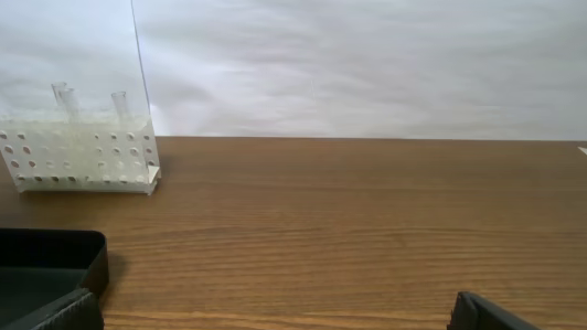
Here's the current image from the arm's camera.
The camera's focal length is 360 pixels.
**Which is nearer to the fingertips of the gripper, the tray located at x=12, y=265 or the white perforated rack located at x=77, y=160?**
the tray

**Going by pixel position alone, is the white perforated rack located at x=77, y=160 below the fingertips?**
no

